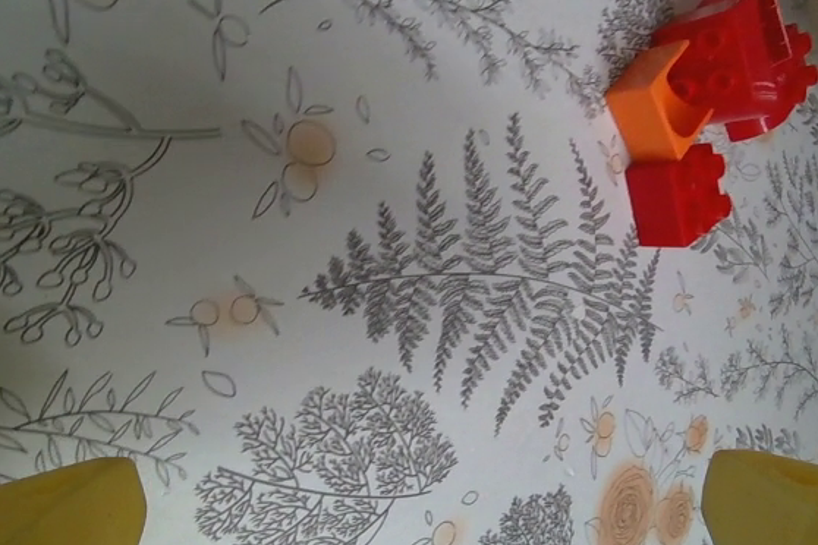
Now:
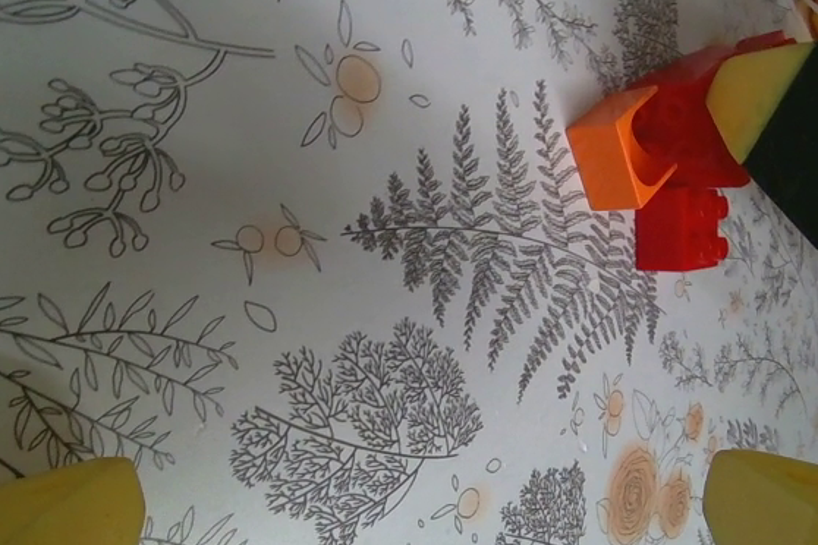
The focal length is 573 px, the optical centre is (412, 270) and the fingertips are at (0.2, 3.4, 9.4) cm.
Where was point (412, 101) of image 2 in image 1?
[370, 157]
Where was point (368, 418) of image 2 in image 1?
[334, 466]
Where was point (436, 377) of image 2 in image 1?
[405, 420]
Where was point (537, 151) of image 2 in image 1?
[511, 186]
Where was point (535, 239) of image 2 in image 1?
[511, 274]
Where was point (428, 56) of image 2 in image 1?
[386, 108]
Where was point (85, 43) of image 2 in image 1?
[29, 151]
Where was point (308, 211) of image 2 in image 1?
[263, 279]
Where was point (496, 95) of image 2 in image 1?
[463, 137]
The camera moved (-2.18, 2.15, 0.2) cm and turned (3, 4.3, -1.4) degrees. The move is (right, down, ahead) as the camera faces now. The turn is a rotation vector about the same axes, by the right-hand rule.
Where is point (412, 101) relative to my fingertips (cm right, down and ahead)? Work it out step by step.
Same point in image 1: (370, 157)
Lens distortion: small
Without the rotation = (370, 157) rotated by (-3, -4.3, 1.4) degrees = (329, 186)
Disparity in y = 186 - 101 = 85 px
Pixels from centre = 186 - 270 = -84 px
Depth = (focal length * move down - pixels from centre * move ahead) / disparity = (573 * 2.15 - (-84) * 0.2) / 85 = (1231.95 - (-16.8)) / 85 = 1248.75 / 85 = 14.7 cm
Right of the camera = (x - centre x) * depth / focal length = (412 - 412) * 14.7 / 573 = 0.0 cm
Down from the camera = (y - centre y) * depth / focal length = (101 - 270) * 14.7 / 573 = -4.3 cm
From the fingertips = (right, down, depth) - fingertips = (0.0, -4.3, 14.7) - (0.2, 3.4, 9.4) = (-0.2, -7.7, 5.3) cm
Is that point where the fingertips would close? no
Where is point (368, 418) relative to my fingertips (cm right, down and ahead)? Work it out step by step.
Same point in image 1: (334, 466)
Lens distortion: small
Without the rotation = (334, 466) rotated by (-3, -4.3, 1.4) degrees = (282, 501)
Disparity in x = 282 - 368 = -86 px
Pixels from centre = 282 - 412 = -130 px
Depth = (focal length * move right - pixels from centre * move ahead) / disparity = (573 * (-2.18) - (-130) * 0.2) / (-86) = (-1249.14 - (-26)) / (-86) = -1223.14 / (-86) = 14.2 cm
Right of the camera = (x - centre x) * depth / focal length = (368 - 412) * 14.2 / 573 = -1.1 cm
Down from the camera = (y - centre y) * depth / focal length = (418 - 270) * 14.2 / 573 = 3.7 cm
From the fingertips = (right, down, depth) - fingertips = (-1.1, 3.7, 14.2) - (0.2, 3.4, 9.4) = (-1.3, 0.3, 4.8) cm
Is that point where the fingertips would close? no
